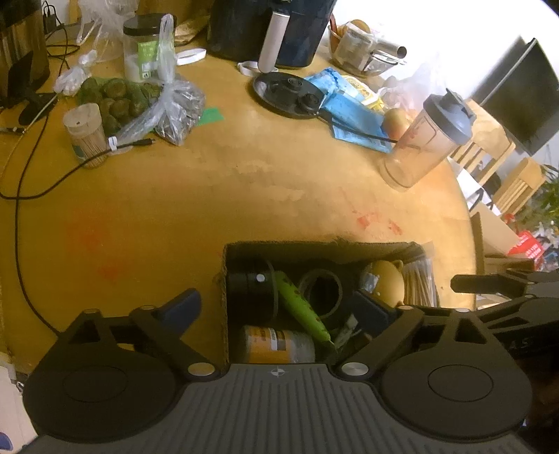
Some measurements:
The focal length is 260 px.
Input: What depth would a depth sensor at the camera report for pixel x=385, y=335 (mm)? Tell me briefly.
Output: Looks like 74 millimeters.
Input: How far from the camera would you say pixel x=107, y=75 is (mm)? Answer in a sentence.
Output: That's 278 millimeters.
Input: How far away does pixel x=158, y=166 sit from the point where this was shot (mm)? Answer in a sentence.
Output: I'd estimate 283 millimeters.
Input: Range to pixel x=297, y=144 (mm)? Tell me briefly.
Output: About 370 millimeters.
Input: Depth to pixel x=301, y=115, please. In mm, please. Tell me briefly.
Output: Somewhere near 394 millimeters.
